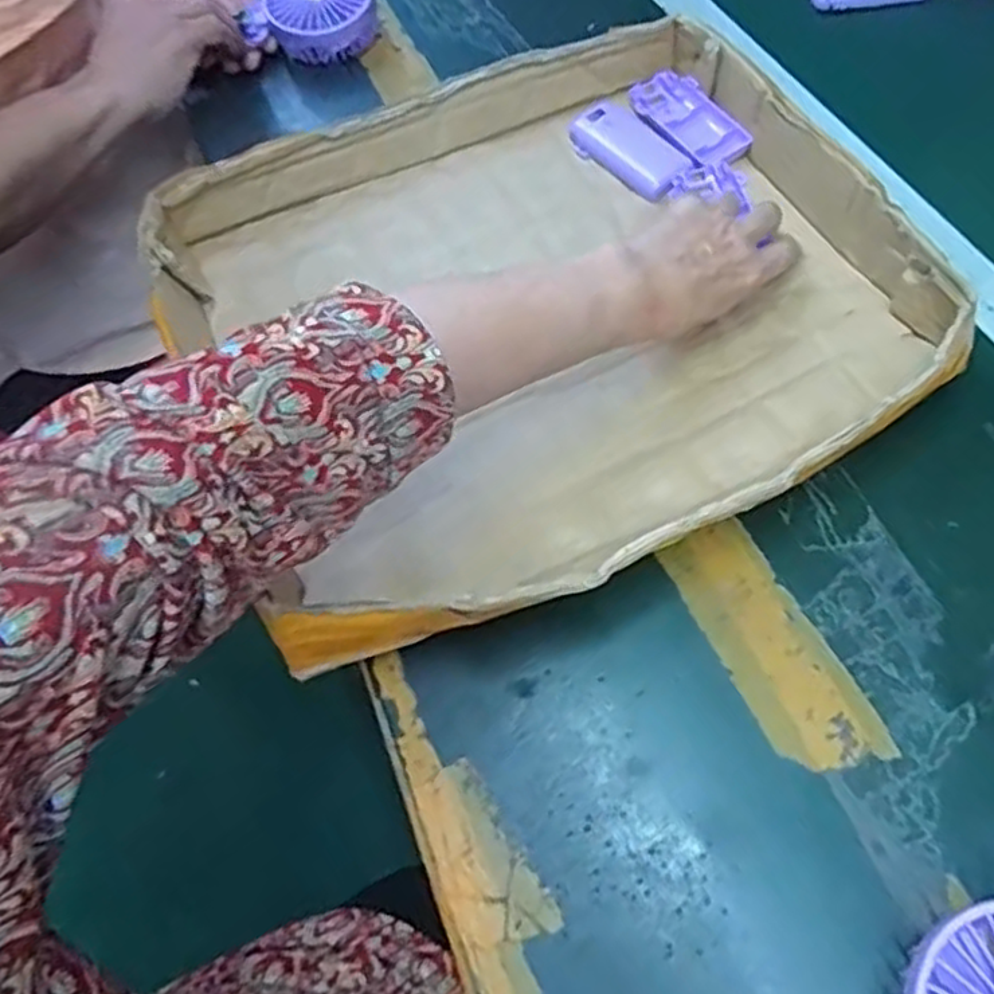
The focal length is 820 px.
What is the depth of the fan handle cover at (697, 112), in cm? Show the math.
Endpoints: (647, 79), (733, 163)
Real size ≈ 8.6 cm
Size in pixels = √((733 − 647)² + (163 − 79)²) = 120 px
Distance from the camera = focal length × real size ÷ size in pixels = 820 × 8.6 ÷ 120 = 58.8 cm
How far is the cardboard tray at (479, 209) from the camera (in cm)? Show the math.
Endpoints: (263, 610), (970, 354)
Real size ≈ 45.2 cm
Size in pixels = √((970 − 263)² + (610 − 354)²) = 752 px
Distance from the camera = focal length × real size ÷ size in pixels = 820 × 45.2 ÷ 752 = 49.3 cm
